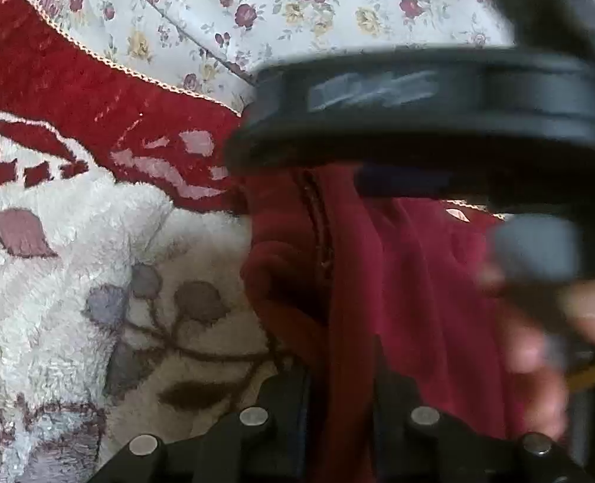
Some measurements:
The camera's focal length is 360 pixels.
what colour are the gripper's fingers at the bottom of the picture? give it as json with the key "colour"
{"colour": "black"}

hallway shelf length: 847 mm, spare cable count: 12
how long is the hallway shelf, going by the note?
the hallway shelf is 847 mm long.

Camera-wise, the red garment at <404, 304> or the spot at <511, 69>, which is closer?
spot at <511, 69>

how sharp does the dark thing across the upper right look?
blurry and out of focus

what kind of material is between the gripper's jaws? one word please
fabric

